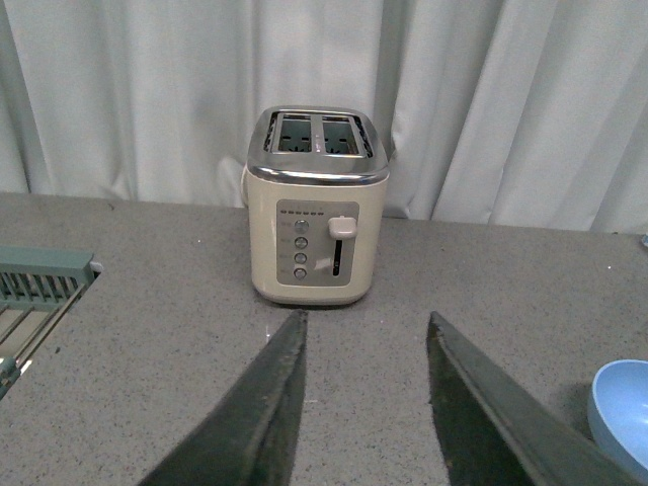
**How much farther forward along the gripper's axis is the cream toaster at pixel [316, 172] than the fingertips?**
To be level with the cream toaster at pixel [316, 172], the gripper must still advance 30 centimeters.

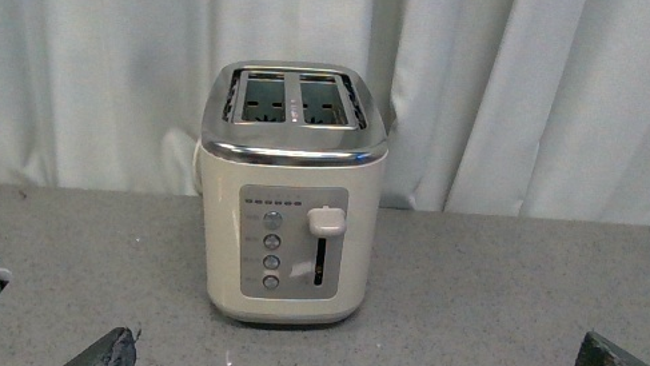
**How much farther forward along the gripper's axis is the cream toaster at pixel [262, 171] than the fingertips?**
To be level with the cream toaster at pixel [262, 171], the gripper must still advance 30 centimeters.

